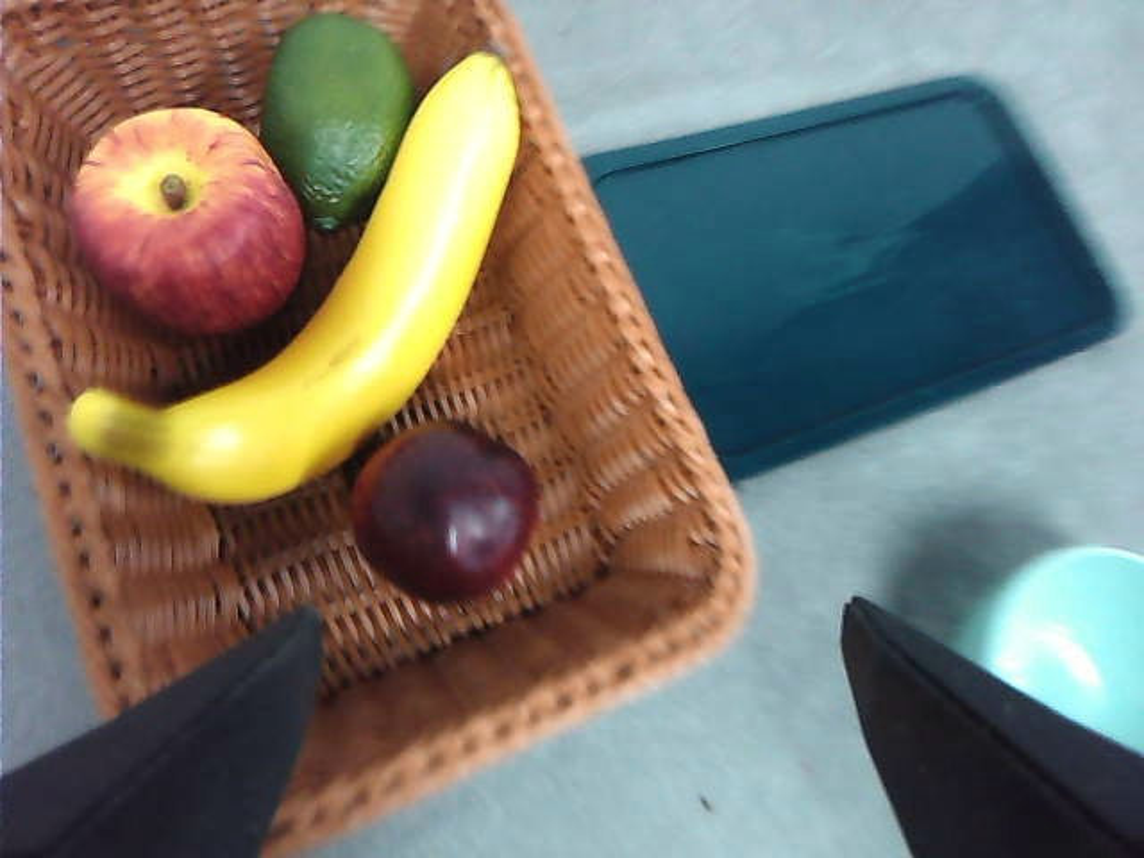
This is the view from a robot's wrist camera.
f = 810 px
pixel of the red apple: 185,218
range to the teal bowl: 0.36 m.
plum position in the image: 444,510
